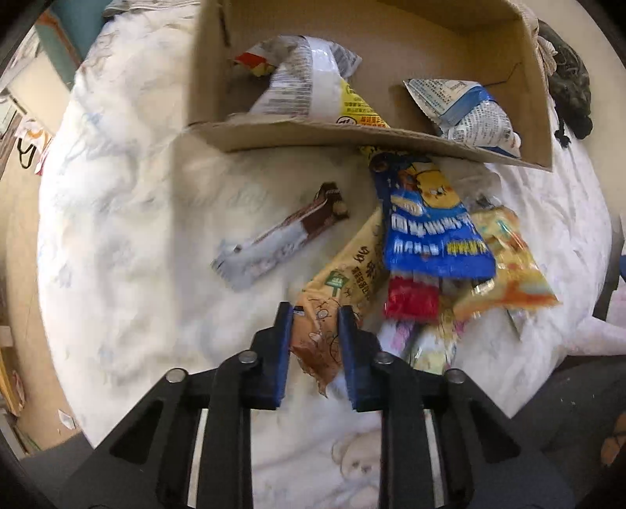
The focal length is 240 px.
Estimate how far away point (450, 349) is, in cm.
13.0
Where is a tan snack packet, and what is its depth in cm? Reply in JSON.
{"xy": [348, 274], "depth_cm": 12.7}
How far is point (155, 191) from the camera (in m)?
0.135
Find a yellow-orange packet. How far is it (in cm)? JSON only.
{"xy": [508, 266], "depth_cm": 11.5}
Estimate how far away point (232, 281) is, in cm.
13.7
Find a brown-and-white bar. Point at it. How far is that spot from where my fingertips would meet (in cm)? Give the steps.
Where the fingertips would meet: at (313, 313), depth ≈ 13.1 cm
Brown-and-white bar: at (282, 239), depth ≈ 13.7 cm
Forward = object depth - fingertip depth = 13.7 - 13.1 = 0.6 cm
Right of the fingertips ≈ -1.8 cm
Down from the fingertips ≈ -4.2 cm
Straight-line distance = √(forward² + right² + down²) = √(0.6² + (-1.8)² + (-4.2)²) = 4.6 cm
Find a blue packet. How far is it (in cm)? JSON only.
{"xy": [430, 231], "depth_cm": 12.7}
